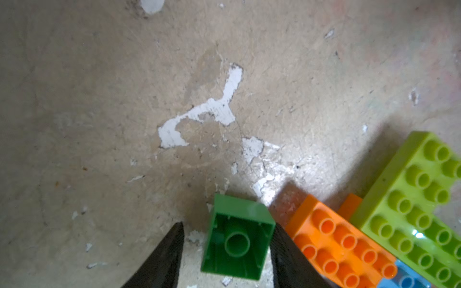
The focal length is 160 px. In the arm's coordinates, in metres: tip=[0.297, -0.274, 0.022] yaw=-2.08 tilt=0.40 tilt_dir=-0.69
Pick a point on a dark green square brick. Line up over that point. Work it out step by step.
Dark green square brick: at (237, 245)
Spot straight below the gripper: (228, 232)
Gap right in the image ≈ 0.004 m
Gap up in the image ≈ -0.001 m
Image right, in the arm's axes = (cos(yaw), sin(yaw)) = (cos(-2.08), sin(-2.08)) = (-0.487, -0.873)
Image up, in the arm's axes = (-sin(yaw), cos(yaw)) = (0.873, -0.487)
Move = gap right × image right + gap up × image up = 0.004 × (-0.487, -0.873) + (-0.001) × (0.873, -0.487) = (-0.003, -0.003) m
New position = tip + move = (0.297, -0.274) + (-0.003, -0.003) = (0.294, -0.277) m
Length of the move = √((-0.003)² + (-0.003)²) = 0.004 m
Lined up before the move (within 0.02 m)? 0.004 < 0.02, so yes
